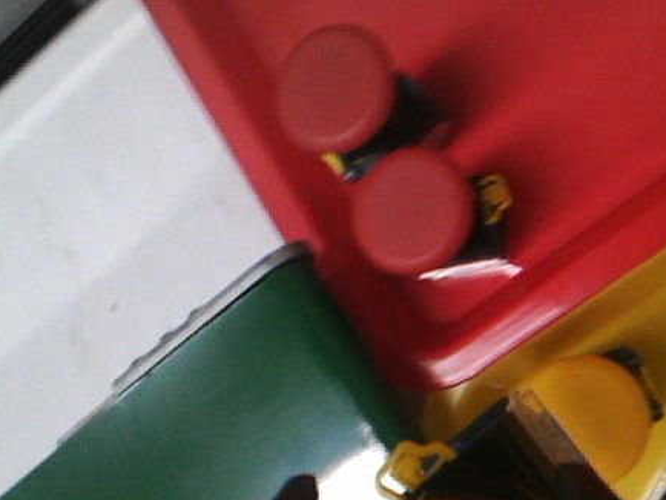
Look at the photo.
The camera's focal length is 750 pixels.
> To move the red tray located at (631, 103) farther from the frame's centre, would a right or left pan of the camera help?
left
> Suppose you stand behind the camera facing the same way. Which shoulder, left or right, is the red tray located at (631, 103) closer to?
right
